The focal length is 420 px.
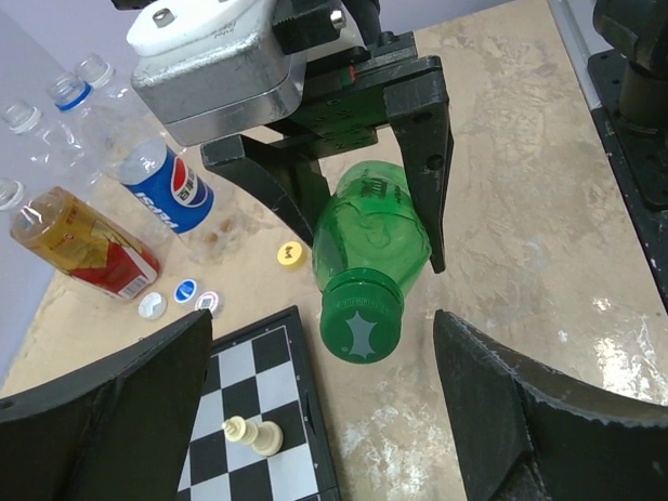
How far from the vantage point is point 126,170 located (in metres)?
0.377

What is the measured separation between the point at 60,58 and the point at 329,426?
738 millimetres

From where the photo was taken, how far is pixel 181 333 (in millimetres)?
126

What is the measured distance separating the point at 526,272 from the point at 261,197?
0.250 metres

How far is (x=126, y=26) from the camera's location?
0.646m

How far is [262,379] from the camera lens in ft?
1.203

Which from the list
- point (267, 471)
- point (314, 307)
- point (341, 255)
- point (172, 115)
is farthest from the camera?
point (314, 307)

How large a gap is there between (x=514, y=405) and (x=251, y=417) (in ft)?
1.011

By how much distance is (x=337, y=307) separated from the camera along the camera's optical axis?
0.490 ft

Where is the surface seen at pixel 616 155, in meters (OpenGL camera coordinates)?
(0.256, 0.086, -0.374)

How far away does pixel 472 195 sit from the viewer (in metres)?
0.412

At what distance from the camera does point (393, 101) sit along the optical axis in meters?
0.153

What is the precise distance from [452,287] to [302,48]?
0.295m

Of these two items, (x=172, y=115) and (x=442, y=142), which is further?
(x=442, y=142)

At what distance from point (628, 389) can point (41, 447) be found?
13.17 inches

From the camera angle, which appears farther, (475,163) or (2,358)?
(2,358)

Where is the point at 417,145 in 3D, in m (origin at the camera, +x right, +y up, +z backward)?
(0.034, 0.043, -0.174)

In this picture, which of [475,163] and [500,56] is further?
[500,56]

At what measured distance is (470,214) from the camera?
401 mm

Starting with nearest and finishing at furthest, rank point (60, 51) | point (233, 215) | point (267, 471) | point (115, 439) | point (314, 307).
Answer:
point (115, 439) < point (267, 471) < point (314, 307) < point (233, 215) < point (60, 51)

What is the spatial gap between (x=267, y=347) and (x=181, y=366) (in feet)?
0.865

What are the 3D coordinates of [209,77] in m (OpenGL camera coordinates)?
(-0.032, 0.044, -0.108)

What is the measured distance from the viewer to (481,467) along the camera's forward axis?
104 millimetres
